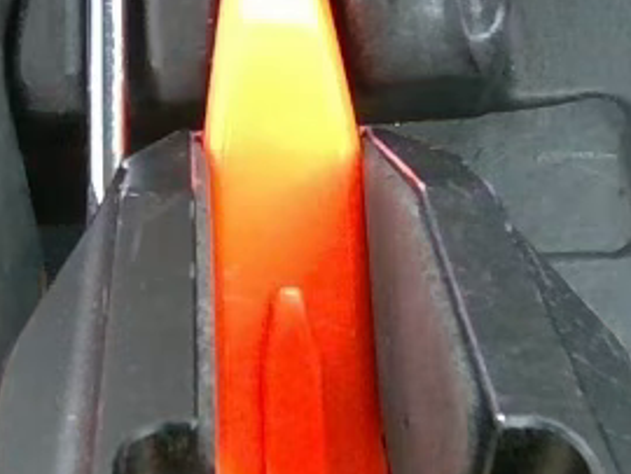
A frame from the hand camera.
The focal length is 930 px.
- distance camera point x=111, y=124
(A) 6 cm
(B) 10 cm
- (B) 10 cm
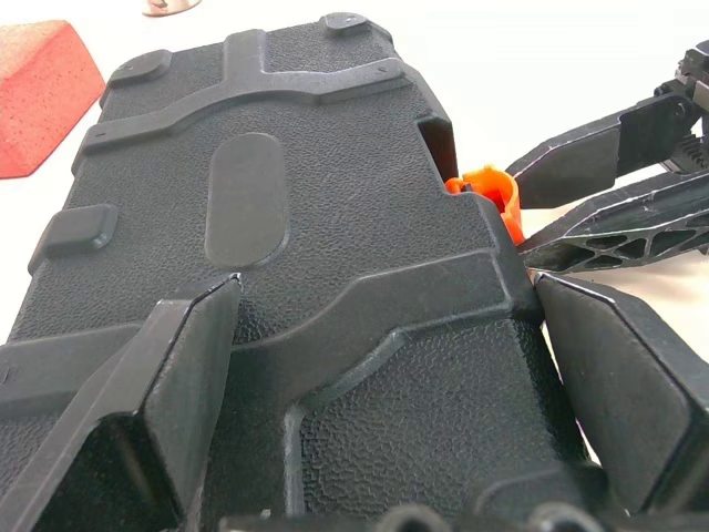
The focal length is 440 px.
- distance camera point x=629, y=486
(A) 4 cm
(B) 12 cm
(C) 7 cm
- (C) 7 cm
